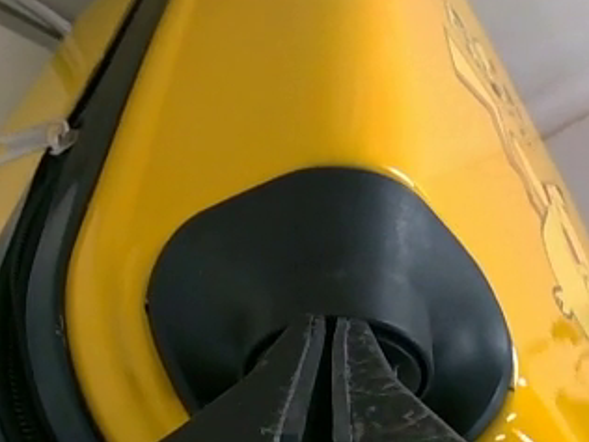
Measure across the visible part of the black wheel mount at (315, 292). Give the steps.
Actual span ≈ 9.0 cm
Endpoints: (152, 274), (502, 314)
Apparent span = √((502 − 152)² + (314 − 274)²) = 352 px
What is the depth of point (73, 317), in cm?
17.4
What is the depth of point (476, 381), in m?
0.18
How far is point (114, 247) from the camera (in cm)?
18.2
